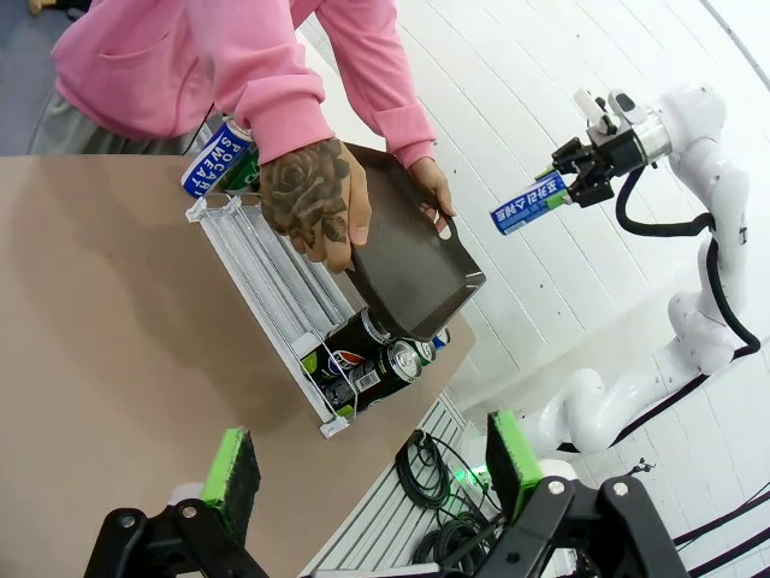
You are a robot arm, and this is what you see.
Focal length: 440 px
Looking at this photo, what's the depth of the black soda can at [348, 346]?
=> 0.540 meters from the camera.
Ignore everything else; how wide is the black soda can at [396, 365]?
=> 0.048 meters, roughly.
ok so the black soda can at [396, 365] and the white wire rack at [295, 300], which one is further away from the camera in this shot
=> The white wire rack lies farther out.
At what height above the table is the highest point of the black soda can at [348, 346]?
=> It reaches 0.145 meters.
